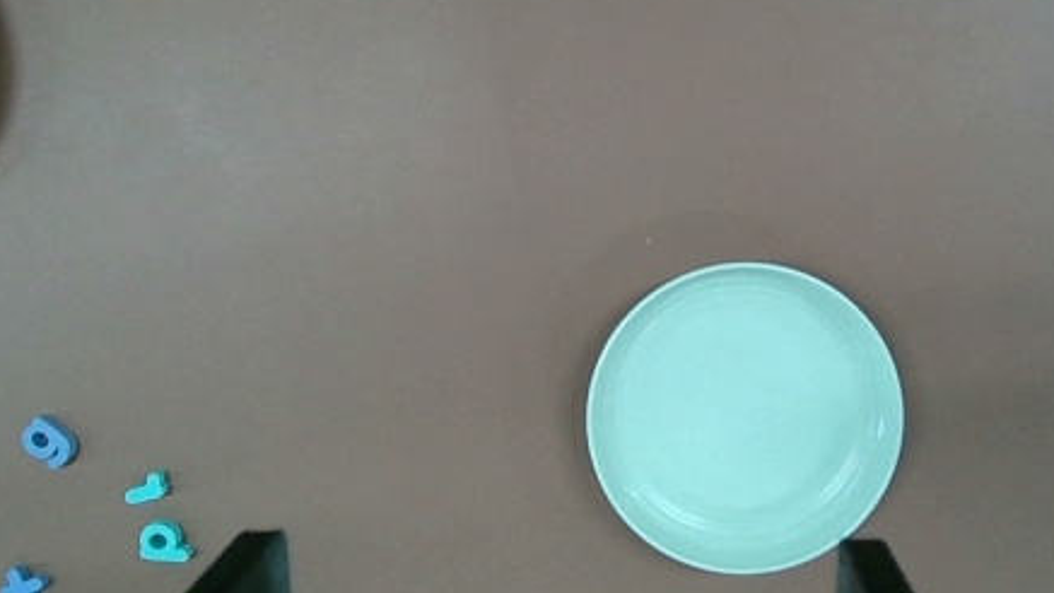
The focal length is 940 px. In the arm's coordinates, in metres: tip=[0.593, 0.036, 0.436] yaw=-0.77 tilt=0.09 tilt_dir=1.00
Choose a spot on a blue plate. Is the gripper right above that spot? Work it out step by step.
Blue plate: at (748, 408)
Spot straight below the gripper: (622, 291)
Offset right in the picture ~ 0.079 m
Offset up in the picture ~ -0.076 m
Picture right, in the arm's axes = (cos(yaw), sin(yaw)) = (cos(-0.77), sin(-0.77)) = (0.718, -0.696)
Picture up, in the arm's axes = (-sin(yaw), cos(yaw)) = (0.696, 0.718)
Move = offset right * picture right + offset up * picture up = 0.079 * (0.718, -0.696) + (-0.076) * (0.696, 0.718) = (0.004, -0.110) m
Target = tip + move = (0.593, 0.036) + (0.004, -0.110) = (0.597, -0.074) m
Length of the move = sqrt(0.004**2 + (-0.110)**2) = 0.110 m
Lined up (within 0.02 m)? 0.110 >= 0.02, so no
